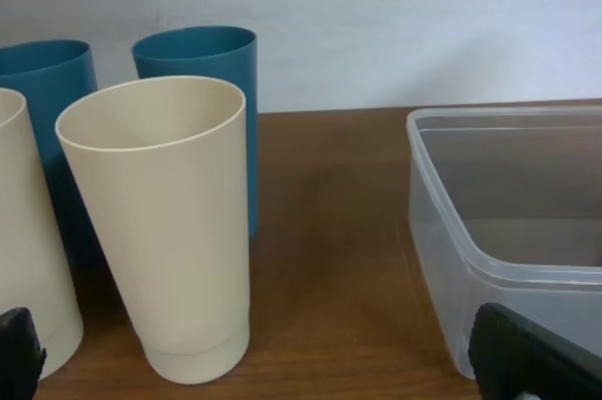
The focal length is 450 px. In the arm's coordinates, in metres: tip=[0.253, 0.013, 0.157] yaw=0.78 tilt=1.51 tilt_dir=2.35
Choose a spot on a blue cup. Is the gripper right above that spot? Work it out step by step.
Blue cup: at (43, 70)
Where the gripper would land: below the image
Error right in the image ≈ -0.135 m
Error up in the image ≈ 0.210 m
Image right, in the arm's axes = (cos(yaw), sin(yaw)) = (cos(0.78), sin(0.78)) = (0.711, 0.703)
Image up, in the arm's axes = (-sin(yaw), cos(yaw)) = (-0.703, 0.711)
Move = error right · image right + error up · image up = -0.135 · (0.711, 0.703) + 0.210 · (-0.703, 0.711) = (-0.244, 0.054) m
Target = tip + move = (0.253, 0.013) + (-0.244, 0.054) = (0.009, 0.067) m
Length of the move = √((-0.244)² + 0.054²) = 0.250 m
Lined up (within 0.02 m)? 0.250 ≥ 0.02, so no
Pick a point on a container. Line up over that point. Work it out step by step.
Container: at (510, 168)
Where the gripper would land: below the image
Error right in the image ≈ 0.199 m
Error up in the image ≈ 0.254 m
Image right, in the arm's axes = (cos(yaw), sin(yaw)) = (cos(0.78), sin(0.78)) = (0.711, 0.703)
Image up, in the arm's axes = (-sin(yaw), cos(yaw)) = (-0.703, 0.711)
Move = error right · image right + error up · image up = 0.199 · (0.711, 0.703) + 0.254 · (-0.703, 0.711) = (-0.037, 0.320) m
Target = tip + move = (0.253, 0.013) + (-0.037, 0.320) = (0.216, 0.333) m
Length of the move = √((-0.037)² + 0.320²) = 0.322 m
Lined up already (within 0.02 m)? 0.322 ≥ 0.02, so no
